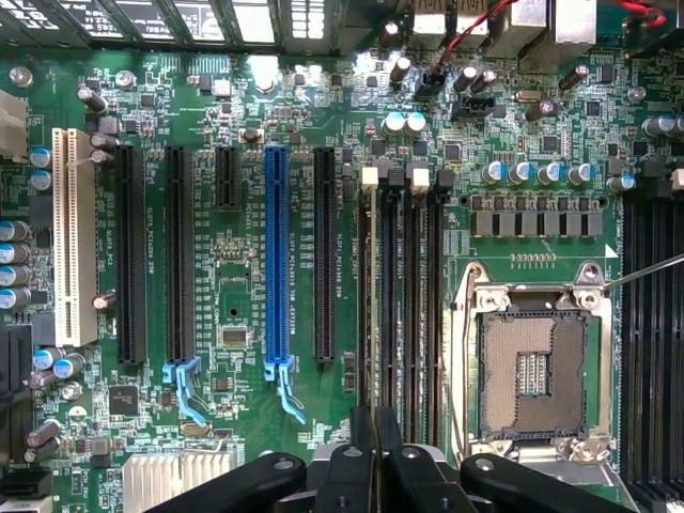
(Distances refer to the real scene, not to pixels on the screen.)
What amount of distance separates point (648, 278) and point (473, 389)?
0.098 meters

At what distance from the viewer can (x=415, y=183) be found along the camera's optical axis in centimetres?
16.9

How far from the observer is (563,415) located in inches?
7.65

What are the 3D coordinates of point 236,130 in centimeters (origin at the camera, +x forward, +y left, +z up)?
(18.3, 4.5, 5.7)

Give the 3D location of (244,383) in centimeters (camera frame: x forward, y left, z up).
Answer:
(18.5, 4.3, -5.4)

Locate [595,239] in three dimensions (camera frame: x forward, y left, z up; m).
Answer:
(0.196, -0.119, 0.010)

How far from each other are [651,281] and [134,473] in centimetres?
24.6

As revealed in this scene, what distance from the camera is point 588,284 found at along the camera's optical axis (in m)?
0.196

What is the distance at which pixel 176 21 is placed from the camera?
6.33 inches

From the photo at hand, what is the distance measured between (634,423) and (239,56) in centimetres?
24.7

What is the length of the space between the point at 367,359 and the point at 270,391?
45mm

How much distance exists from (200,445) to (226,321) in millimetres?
56

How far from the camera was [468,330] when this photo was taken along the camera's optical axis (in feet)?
0.628

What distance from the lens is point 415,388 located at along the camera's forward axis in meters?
0.189

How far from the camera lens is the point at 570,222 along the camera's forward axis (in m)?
0.189

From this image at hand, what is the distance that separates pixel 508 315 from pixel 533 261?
28mm

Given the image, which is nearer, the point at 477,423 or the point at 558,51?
the point at 558,51

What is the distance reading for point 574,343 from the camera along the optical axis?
195mm

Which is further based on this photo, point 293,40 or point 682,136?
point 682,136

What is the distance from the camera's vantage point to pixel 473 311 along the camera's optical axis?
19.0cm
